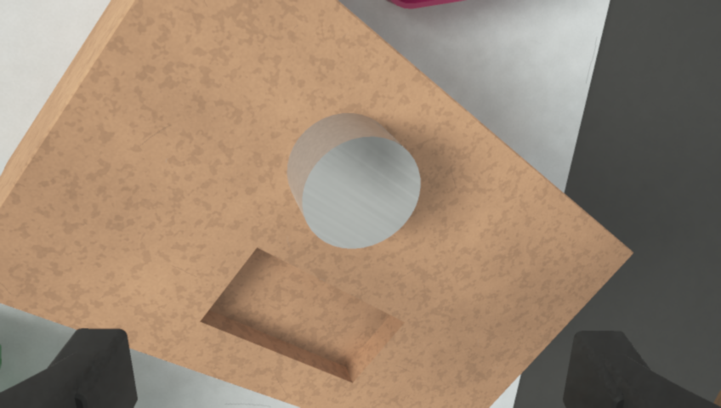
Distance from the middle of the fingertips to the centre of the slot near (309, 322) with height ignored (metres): 0.034 m
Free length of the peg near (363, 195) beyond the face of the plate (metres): 0.017 m
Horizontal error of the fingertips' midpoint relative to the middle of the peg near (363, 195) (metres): 0.023 m
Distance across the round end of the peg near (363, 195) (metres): 0.031 m
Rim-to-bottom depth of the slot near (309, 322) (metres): 0.008 m
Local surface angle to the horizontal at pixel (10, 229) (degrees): 0°
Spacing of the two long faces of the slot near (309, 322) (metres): 0.028 m
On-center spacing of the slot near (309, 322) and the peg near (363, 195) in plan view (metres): 0.052 m
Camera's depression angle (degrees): 57°
